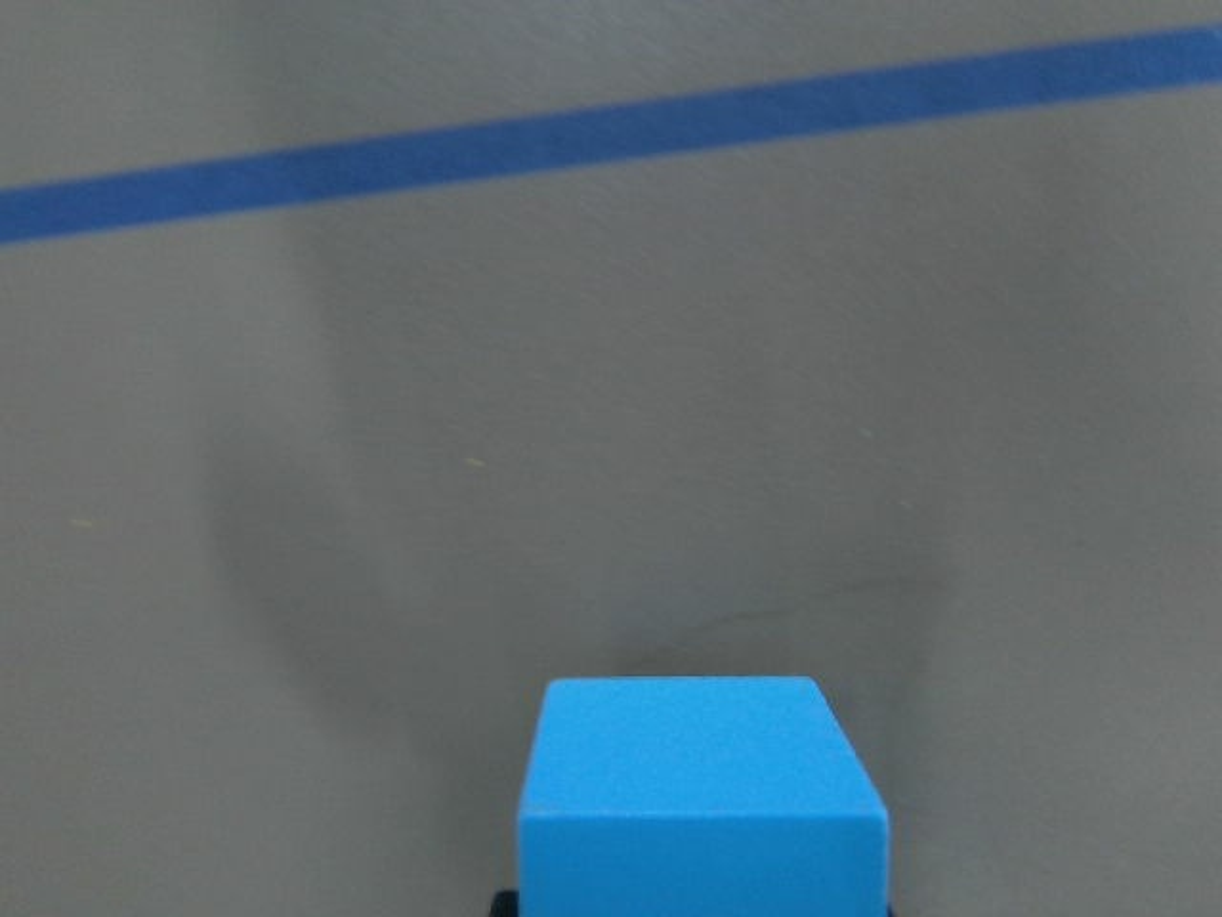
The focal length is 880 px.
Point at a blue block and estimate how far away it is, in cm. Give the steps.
Position in the image: (684, 797)
Opposite edges: (522, 797), (879, 797)
Size in the image = 879 - 522 = 357 px
Actual size: about 4.8 cm
Distance = focal length * actual size / size in the image = 880 * 4.8 / 357 = 11.8 cm
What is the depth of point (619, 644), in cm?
18.2
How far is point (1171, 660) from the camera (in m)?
0.178
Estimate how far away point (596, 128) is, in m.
0.171
